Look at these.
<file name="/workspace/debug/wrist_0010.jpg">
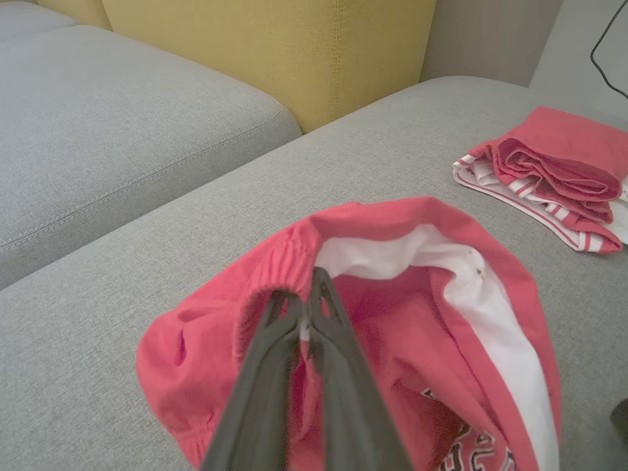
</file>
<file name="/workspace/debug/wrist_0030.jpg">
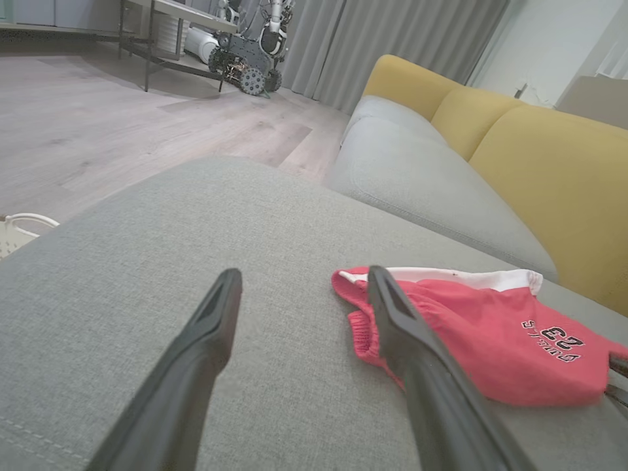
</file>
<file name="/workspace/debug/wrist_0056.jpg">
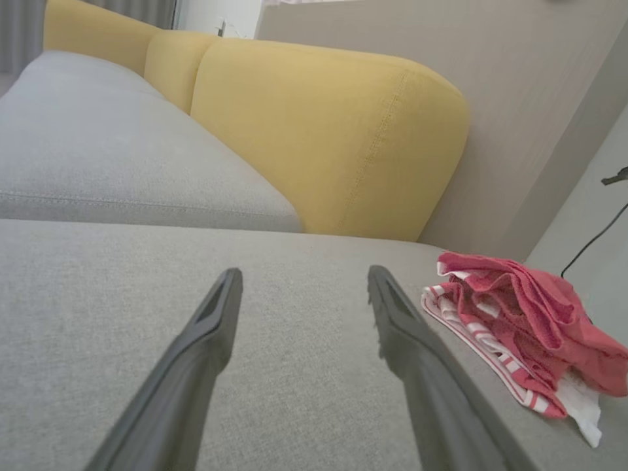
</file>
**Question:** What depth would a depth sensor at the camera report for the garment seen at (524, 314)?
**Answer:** 27.5 cm

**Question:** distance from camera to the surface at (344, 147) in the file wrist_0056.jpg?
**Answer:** 64.4 cm

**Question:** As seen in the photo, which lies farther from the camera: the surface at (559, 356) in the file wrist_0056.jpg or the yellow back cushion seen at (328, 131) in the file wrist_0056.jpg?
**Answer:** the yellow back cushion seen at (328, 131) in the file wrist_0056.jpg

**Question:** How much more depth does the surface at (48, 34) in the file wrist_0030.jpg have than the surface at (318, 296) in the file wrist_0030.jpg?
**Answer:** 178.5 cm

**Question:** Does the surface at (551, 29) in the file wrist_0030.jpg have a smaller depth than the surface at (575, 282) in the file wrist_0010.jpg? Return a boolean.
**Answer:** false

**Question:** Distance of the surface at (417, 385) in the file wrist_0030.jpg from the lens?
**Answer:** 6.9 cm

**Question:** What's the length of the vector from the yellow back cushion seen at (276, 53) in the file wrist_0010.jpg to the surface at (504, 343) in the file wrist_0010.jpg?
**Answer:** 63.4 cm

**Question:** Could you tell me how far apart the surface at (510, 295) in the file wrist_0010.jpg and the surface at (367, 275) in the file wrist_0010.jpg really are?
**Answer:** 8.0 cm

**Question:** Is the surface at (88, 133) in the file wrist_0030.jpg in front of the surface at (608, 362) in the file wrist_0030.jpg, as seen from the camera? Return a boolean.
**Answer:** false

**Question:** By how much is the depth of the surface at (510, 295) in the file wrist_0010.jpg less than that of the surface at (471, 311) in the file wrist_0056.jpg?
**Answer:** 16.4 cm

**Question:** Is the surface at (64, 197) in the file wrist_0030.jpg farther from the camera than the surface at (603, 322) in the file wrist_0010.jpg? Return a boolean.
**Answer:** true

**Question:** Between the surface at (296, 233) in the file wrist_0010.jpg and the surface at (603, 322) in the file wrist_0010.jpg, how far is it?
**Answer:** 25.6 cm

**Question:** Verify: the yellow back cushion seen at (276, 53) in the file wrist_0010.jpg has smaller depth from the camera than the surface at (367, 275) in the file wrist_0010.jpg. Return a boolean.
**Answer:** false

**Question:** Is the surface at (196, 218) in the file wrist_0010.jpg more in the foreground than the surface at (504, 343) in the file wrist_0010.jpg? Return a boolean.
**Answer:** false

